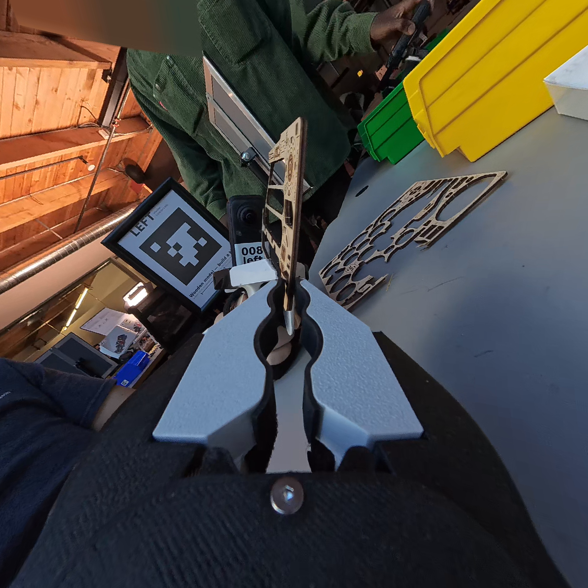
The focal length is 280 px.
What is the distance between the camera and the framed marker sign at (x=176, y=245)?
29.6 inches
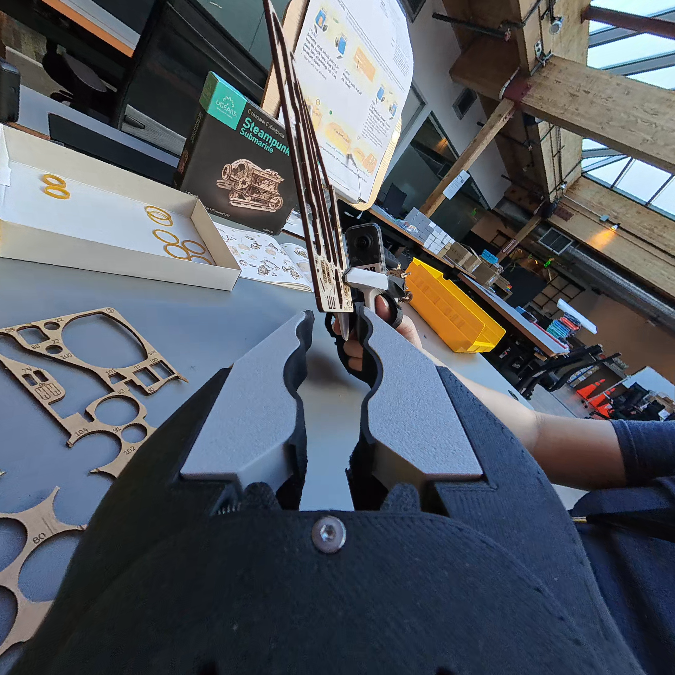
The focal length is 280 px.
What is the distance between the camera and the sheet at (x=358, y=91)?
22.2 inches
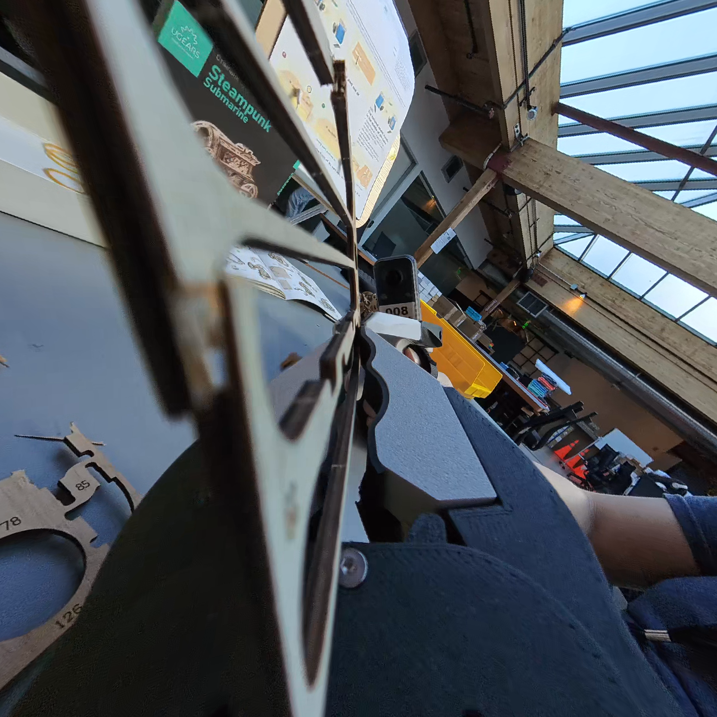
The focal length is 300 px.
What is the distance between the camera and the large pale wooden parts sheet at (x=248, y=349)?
1.6 inches
